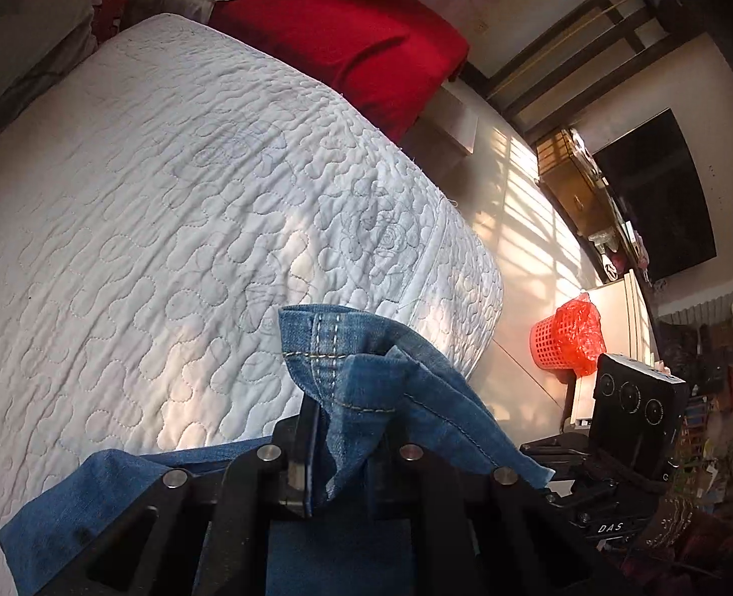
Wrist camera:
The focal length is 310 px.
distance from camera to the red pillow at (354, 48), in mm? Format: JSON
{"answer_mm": 397}
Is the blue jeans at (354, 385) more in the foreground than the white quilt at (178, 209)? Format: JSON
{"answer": true}
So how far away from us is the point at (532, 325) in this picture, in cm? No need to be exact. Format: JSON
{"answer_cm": 117}
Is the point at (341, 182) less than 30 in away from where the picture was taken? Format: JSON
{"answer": true}
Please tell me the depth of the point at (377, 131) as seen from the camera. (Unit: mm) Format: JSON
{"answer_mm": 352}
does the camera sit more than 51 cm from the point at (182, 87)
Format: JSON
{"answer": false}
